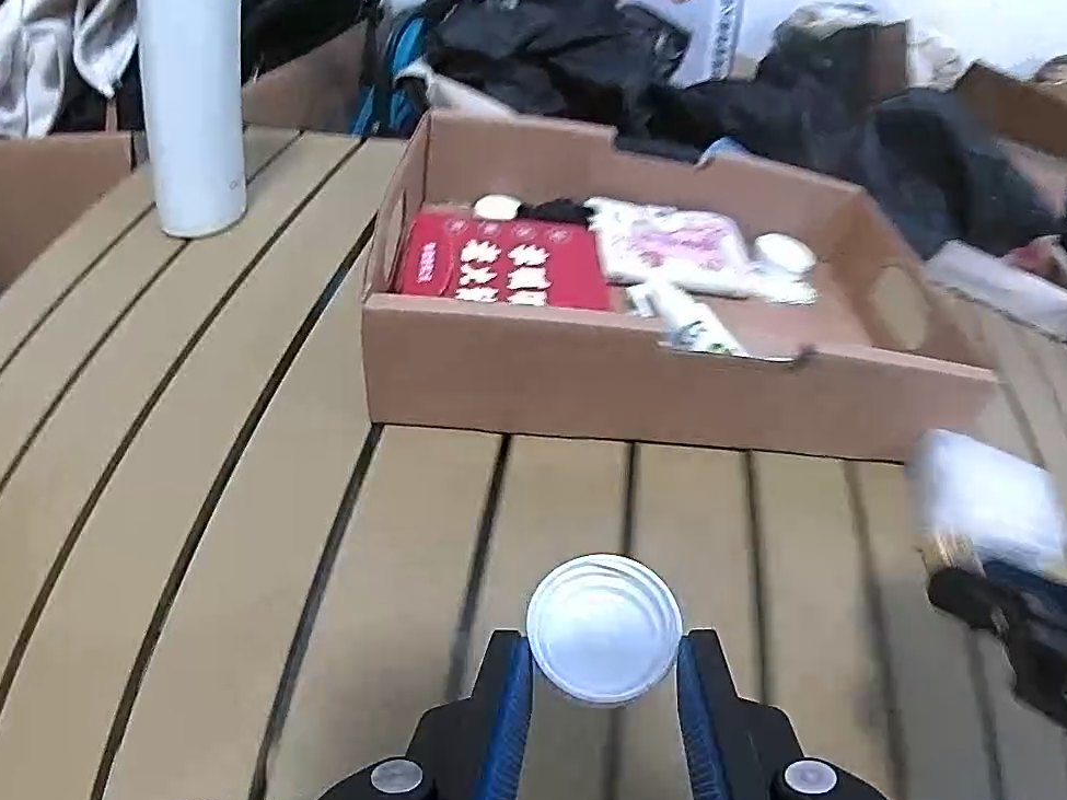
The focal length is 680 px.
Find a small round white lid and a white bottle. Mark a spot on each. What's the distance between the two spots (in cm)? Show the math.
Small round white lid: at (603, 623), depth ≈ 12.4 cm
White bottle: at (177, 60), depth ≈ 26.5 cm
Offset across the image ≈ 34.8 cm
Depth offset = 26.5 - 12.4 = 14.1 cm
Straight-line distance = √(offset across the image² + depth offset²) = √(34.8² + 14.1²) = 37.5 cm
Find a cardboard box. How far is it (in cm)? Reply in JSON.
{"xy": [870, 366], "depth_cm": 29.0}
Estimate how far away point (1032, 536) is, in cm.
29.2
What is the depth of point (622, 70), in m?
0.529
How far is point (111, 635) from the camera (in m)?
0.201
